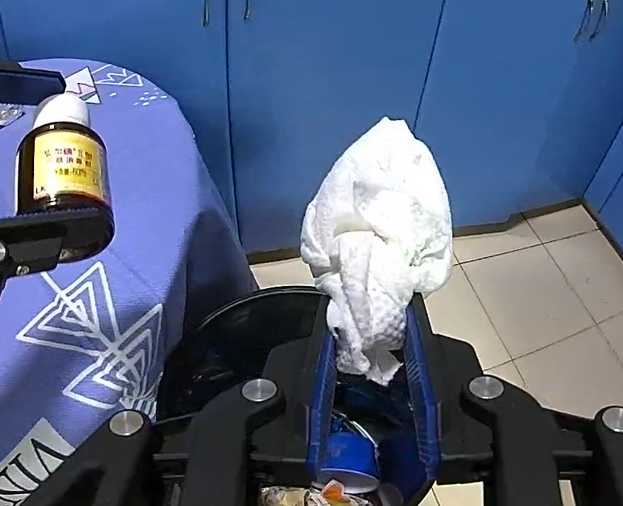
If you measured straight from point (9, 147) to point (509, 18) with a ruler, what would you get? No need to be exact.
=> 83cm
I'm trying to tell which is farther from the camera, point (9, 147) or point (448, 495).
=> point (448, 495)
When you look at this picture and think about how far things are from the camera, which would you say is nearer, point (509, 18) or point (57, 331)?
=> point (57, 331)
